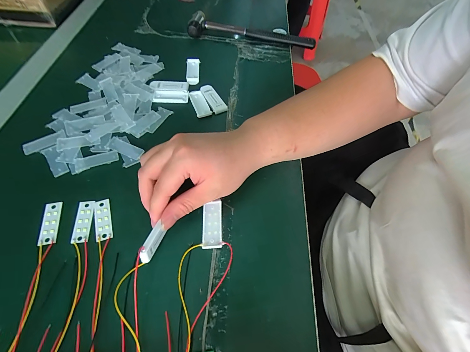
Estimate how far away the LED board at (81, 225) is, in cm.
24.6
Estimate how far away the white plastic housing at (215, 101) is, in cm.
35.1
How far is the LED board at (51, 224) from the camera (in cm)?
24.4
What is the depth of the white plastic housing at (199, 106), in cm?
34.4
